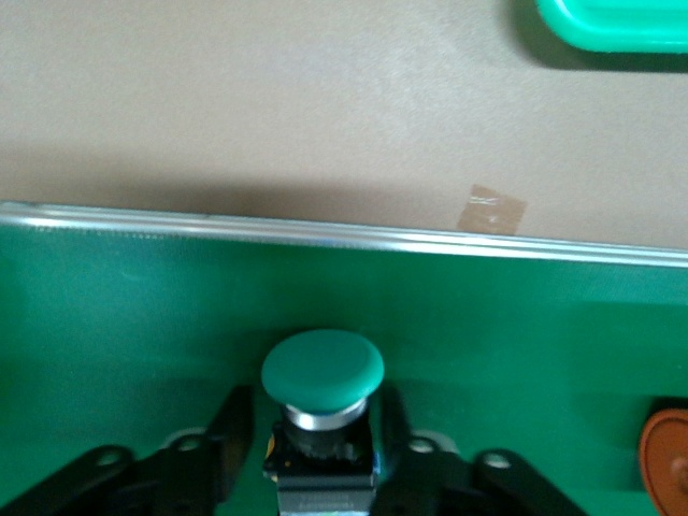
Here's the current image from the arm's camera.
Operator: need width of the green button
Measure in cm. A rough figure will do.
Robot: 4 cm.
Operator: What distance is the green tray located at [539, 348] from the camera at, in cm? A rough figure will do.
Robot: 15 cm.
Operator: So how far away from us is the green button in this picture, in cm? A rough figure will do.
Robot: 13 cm.
